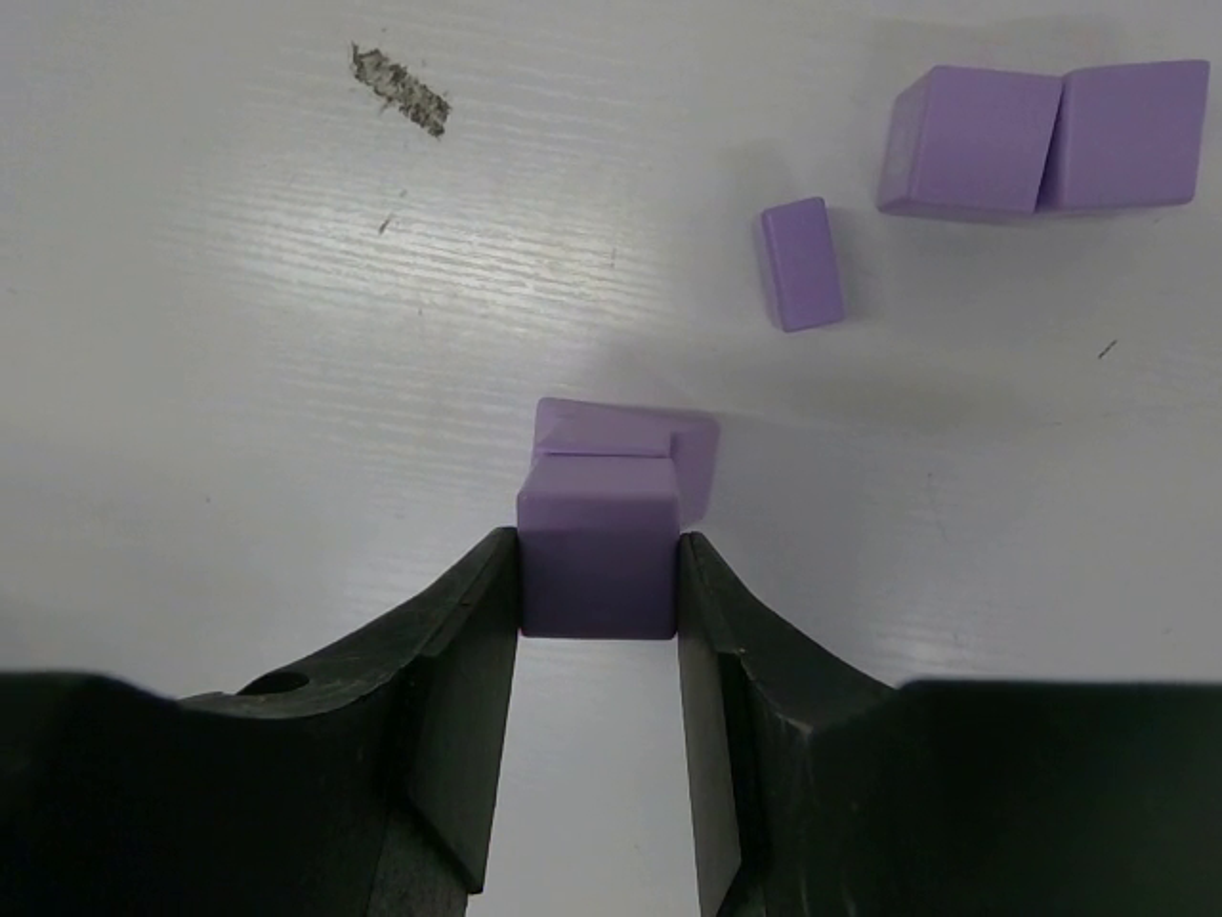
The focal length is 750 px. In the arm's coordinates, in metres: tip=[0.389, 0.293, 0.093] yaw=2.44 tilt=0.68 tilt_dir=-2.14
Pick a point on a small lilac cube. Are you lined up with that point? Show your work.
Small lilac cube: pixel (795, 230)
Going straight down, the gripper lands at: (598, 549)
Error right in the picture ≈ 0.040 m
Error up in the picture ≈ 0.065 m
Picture right, in the arm's axes = (cos(yaw), sin(yaw)) = (cos(2.44), sin(2.44)) = (-0.764, 0.645)
Picture up, in the arm's axes = (-sin(yaw), cos(yaw)) = (-0.645, -0.764)
Move = error right × picture right + error up × picture up = 0.040 × (-0.764, 0.645) + 0.065 × (-0.645, -0.764) = (-0.072, -0.024) m
New position = tip + move = (0.389, 0.293) + (-0.072, -0.024) = (0.317, 0.269) m
Distance to move = √((-0.072)² + (-0.024)²) = 0.076 m
Lined up (within 0.02 m)? 0.076 ≥ 0.02, so no
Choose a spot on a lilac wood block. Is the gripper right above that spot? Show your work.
Lilac wood block: pixel (569, 428)
Going straight down, the gripper lands at: (598, 549)
Error right in the picture ≈ -0.016 m
Error up in the picture ≈ 0.015 m
Picture right, in the arm's axes = (cos(yaw), sin(yaw)) = (cos(2.44), sin(2.44)) = (-0.764, 0.645)
Picture up, in the arm's axes = (-sin(yaw), cos(yaw)) = (-0.645, -0.764)
Move = error right × picture right + error up × picture up = -0.016 × (-0.764, 0.645) + 0.015 × (-0.645, -0.764) = (0.003, -0.022) m
New position = tip + move = (0.389, 0.293) + (0.003, -0.022) = (0.392, 0.271) m
Distance to move = √(0.003² + (-0.022)²) = 0.022 m
Lined up (within 0.02 m)? 0.022 ≥ 0.02, so no
